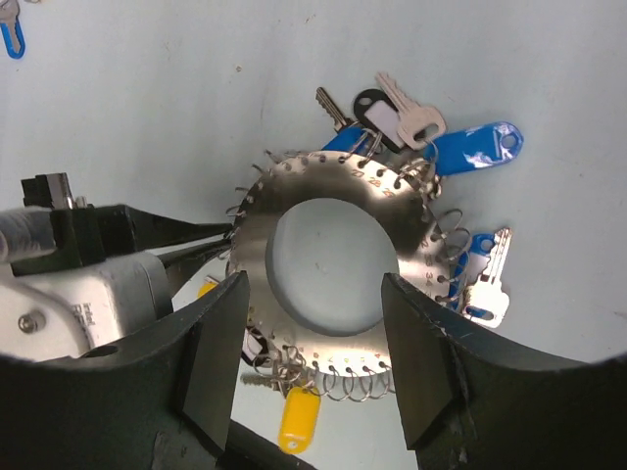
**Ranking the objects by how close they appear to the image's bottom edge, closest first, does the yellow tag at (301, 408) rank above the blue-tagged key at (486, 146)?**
Yes.

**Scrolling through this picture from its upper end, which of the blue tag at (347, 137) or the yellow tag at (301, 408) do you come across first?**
The blue tag.

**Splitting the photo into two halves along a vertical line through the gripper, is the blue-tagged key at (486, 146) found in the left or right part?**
Right.

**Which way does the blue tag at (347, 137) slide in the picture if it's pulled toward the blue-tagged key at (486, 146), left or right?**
Right.

